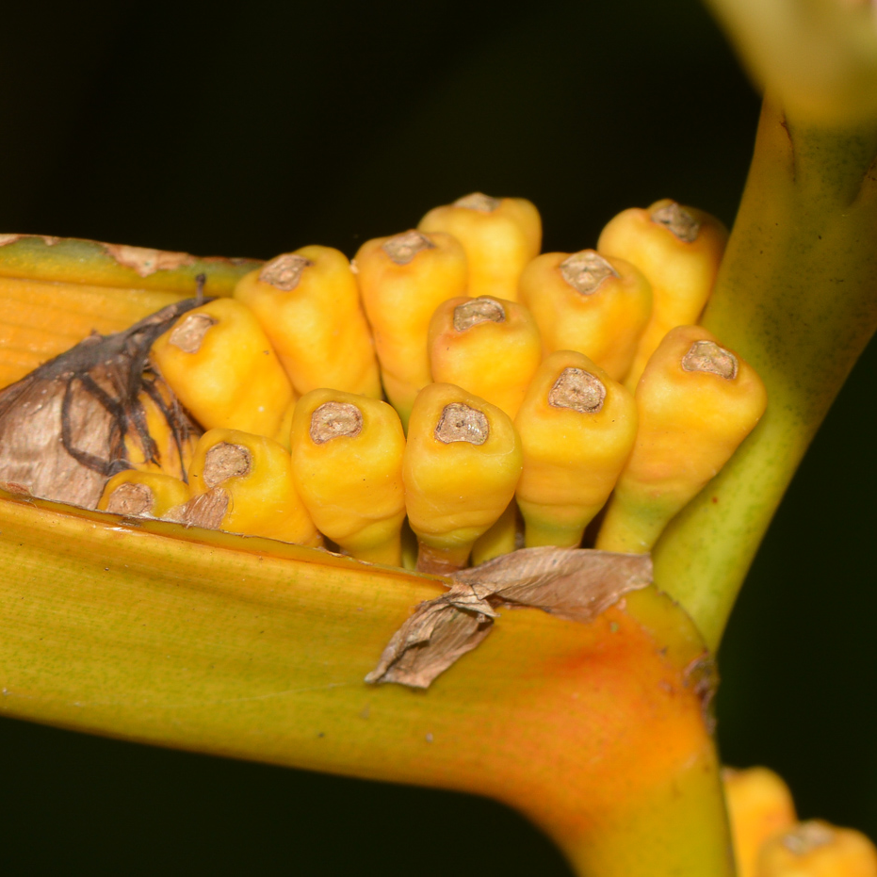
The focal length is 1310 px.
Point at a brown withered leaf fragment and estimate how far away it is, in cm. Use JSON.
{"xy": [505, 587], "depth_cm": 8.9}
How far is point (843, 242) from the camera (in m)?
0.08
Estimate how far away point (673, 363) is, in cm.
8.9
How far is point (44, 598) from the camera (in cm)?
8.3
